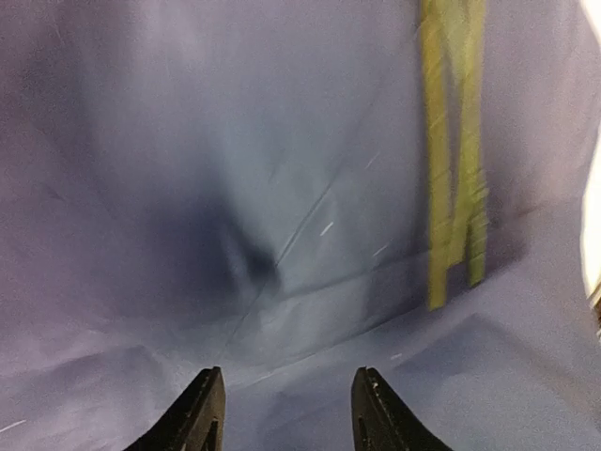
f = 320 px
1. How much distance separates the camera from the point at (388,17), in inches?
~4.8 inches
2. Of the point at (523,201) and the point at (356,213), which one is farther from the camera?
the point at (523,201)
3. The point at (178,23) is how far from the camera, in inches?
~3.7 inches
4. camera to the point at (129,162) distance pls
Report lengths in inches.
~4.0 inches
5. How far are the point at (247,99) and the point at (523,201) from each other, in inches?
~7.9 inches
